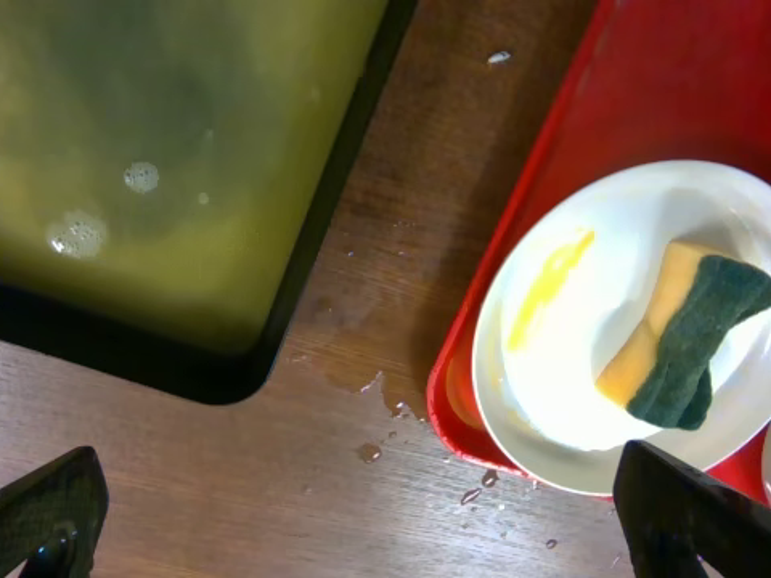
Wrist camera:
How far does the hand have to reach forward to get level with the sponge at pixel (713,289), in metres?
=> around 0.154 metres
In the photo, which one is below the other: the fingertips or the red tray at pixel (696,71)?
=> the fingertips
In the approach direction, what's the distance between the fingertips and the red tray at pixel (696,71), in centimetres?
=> around 19.9 centimetres
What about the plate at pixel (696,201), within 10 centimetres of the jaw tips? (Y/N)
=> N
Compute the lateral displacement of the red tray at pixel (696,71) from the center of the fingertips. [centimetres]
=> right by 15.9 centimetres
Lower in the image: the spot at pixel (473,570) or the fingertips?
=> the spot at pixel (473,570)
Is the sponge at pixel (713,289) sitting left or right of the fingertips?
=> right
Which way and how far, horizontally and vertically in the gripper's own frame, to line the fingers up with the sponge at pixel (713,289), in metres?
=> right by 0.169 metres / down by 0.038 metres
